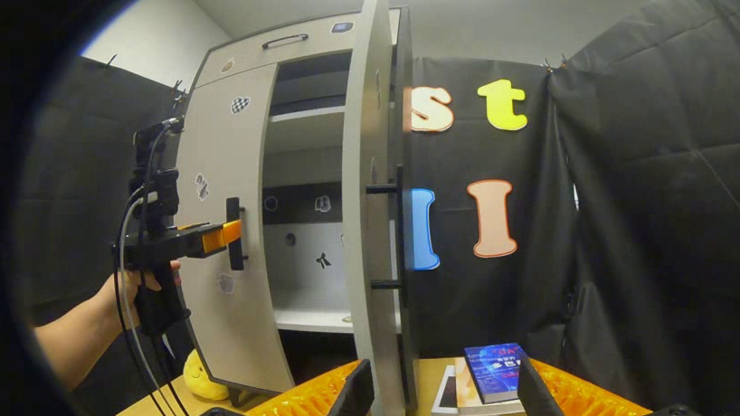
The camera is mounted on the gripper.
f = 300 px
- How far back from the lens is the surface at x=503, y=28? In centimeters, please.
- 110.2 centimeters.
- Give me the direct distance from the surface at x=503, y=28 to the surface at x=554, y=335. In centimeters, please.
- 165.6 centimeters.
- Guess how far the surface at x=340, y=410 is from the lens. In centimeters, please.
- 8.7 centimeters.
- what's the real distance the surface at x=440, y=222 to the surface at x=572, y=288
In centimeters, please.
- 59.8 centimeters.
